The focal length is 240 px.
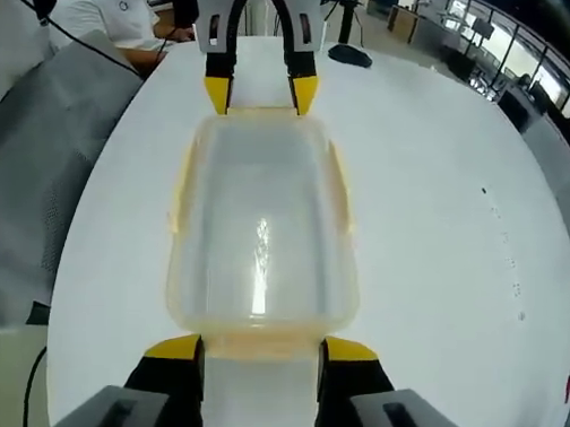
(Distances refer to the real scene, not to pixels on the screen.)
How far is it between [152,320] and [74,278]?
0.107m

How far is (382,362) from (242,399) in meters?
0.122

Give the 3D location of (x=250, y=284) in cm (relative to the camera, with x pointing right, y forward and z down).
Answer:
(-2.8, 19.0, 5.9)

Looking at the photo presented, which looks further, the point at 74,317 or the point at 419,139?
the point at 419,139

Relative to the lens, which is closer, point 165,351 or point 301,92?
point 165,351

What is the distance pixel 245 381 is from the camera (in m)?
0.151

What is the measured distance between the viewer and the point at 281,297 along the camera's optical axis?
187 millimetres

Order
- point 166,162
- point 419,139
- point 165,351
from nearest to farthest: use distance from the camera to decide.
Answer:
point 165,351
point 166,162
point 419,139

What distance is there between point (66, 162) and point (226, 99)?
9.96 inches

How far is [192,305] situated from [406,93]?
0.528 meters

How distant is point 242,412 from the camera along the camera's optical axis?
0.136m

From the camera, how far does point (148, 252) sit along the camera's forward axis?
0.195 m

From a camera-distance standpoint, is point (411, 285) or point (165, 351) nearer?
point (165, 351)

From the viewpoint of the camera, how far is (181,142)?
10.62 inches

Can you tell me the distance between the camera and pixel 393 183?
0.268 m

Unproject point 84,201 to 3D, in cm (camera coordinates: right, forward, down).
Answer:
(-24.1, 21.3, -1.7)

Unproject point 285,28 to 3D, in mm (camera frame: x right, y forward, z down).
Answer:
(6, 149, -148)

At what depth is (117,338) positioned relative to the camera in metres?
0.149

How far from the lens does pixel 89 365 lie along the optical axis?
128mm

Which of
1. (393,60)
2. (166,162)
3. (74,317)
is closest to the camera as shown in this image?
(74,317)

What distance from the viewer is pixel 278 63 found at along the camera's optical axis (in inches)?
16.02

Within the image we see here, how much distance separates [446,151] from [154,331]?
1.514 feet

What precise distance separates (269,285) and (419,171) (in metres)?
0.249
